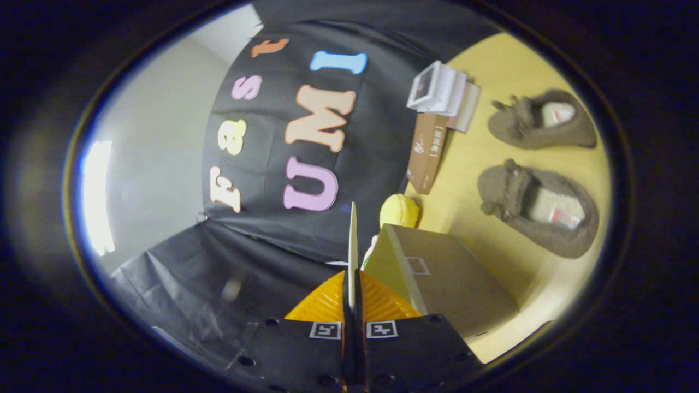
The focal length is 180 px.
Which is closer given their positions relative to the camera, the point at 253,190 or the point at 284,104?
the point at 284,104

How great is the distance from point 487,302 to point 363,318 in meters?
0.173

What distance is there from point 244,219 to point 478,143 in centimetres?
136.2

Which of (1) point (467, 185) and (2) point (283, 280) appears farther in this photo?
(2) point (283, 280)

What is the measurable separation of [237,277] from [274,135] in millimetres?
922

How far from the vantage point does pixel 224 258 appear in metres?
0.810

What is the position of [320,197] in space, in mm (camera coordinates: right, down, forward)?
(-195, -41, 1008)

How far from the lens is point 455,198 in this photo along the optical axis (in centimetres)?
38.4

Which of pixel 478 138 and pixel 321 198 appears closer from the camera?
pixel 478 138

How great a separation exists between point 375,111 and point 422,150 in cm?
43.8

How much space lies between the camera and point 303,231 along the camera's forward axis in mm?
1099

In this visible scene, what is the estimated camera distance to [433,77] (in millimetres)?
347

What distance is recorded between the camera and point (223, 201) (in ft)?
3.521

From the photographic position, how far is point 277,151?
2.977 ft

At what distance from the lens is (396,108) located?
76.6 cm

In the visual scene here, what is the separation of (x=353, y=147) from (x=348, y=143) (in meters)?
0.034

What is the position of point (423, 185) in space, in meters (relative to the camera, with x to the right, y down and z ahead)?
(0.216, -0.063, 0.529)

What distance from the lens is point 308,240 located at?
1.104 metres

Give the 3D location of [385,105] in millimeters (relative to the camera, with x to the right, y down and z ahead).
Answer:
(154, -564, 764)

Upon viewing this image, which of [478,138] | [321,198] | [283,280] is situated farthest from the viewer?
[321,198]

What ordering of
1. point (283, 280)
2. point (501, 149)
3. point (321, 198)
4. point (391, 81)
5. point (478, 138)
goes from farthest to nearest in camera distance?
point (321, 198), point (283, 280), point (391, 81), point (478, 138), point (501, 149)

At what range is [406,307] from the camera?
0.280 feet

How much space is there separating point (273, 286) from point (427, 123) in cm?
105.4
